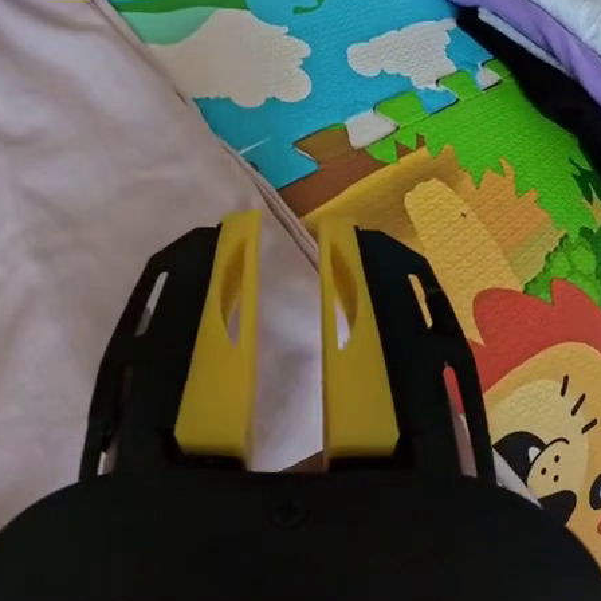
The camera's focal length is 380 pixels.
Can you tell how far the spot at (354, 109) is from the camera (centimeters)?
About 26.2cm.
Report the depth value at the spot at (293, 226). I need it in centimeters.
That's 22.1cm.
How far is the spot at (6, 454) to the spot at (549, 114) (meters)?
I get 0.506m.
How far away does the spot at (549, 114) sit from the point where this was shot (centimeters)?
29.8cm from the camera.
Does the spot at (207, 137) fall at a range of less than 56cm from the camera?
Yes
